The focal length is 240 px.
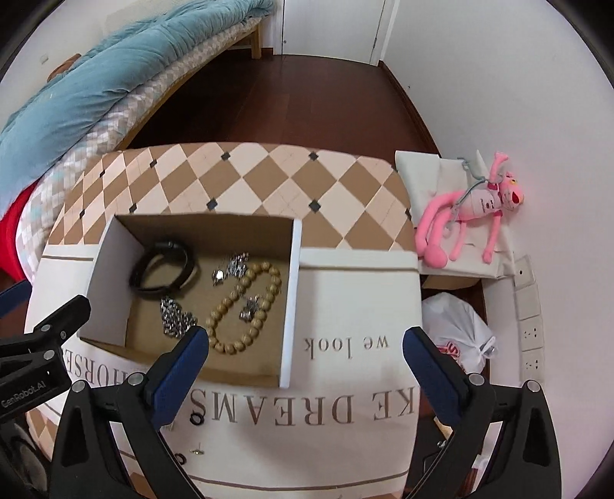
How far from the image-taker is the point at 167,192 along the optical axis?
0.862 feet

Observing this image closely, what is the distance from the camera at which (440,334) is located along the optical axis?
0.53 meters

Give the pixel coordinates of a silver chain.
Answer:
(175, 317)

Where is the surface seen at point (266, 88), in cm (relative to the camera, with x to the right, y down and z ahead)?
(-23.8, -107.2, 116.6)

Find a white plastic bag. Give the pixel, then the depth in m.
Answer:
(457, 326), 0.525 m

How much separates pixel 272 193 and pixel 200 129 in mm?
1025

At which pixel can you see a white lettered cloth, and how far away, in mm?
(345, 307), 222 mm

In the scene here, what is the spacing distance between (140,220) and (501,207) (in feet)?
2.58

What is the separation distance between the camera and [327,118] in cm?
105.4

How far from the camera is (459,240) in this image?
564mm

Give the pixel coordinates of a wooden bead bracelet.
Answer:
(246, 307)

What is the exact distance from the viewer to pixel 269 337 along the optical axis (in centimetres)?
20.3

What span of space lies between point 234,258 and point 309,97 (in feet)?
4.31

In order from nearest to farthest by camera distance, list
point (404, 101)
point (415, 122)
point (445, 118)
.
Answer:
point (445, 118), point (415, 122), point (404, 101)

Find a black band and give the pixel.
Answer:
(163, 269)

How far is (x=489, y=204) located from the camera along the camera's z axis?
1.657ft

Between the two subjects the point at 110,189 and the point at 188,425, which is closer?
the point at 188,425

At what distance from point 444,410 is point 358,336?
151mm

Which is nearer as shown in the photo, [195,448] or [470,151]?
[195,448]

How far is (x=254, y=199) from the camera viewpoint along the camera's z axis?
0.867 feet

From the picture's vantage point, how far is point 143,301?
203mm

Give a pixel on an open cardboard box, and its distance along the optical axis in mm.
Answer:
(289, 307), 146 mm

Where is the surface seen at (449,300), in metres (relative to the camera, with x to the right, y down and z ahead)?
(0.421, 0.115, 0.591)
